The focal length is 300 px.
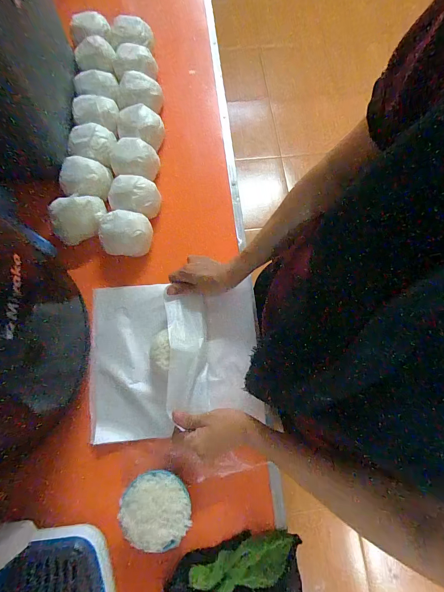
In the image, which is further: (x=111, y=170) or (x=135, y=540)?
(x=111, y=170)

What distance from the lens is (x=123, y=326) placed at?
0.500 m

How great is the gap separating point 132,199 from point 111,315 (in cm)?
20.5

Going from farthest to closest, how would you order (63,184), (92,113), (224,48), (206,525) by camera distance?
(224,48) > (92,113) > (63,184) > (206,525)

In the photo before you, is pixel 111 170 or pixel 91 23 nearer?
pixel 111 170

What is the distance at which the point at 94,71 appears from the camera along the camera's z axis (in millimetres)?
591

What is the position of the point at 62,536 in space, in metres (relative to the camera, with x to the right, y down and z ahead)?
(-0.195, 0.293, 0.364)

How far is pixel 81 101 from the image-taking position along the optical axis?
0.574 m

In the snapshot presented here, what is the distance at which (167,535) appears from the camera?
37.6 cm

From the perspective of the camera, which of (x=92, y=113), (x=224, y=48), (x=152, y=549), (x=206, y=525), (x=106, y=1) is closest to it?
(x=152, y=549)

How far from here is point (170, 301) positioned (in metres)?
0.477

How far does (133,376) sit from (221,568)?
289mm

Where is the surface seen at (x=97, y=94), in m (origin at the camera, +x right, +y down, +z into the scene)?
(-0.246, -0.397, 0.587)

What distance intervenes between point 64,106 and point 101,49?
15.9cm

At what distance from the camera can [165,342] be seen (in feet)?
1.479

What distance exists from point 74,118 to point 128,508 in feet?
2.121

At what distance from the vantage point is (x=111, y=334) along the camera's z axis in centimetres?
49.3

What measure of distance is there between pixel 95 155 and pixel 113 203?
10.6 centimetres

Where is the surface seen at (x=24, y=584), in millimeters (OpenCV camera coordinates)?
(-213, 310, 320)

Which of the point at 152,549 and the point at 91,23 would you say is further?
the point at 91,23

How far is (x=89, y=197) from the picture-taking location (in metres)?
0.514

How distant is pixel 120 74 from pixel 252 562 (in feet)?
2.858

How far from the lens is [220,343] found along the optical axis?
1.616ft
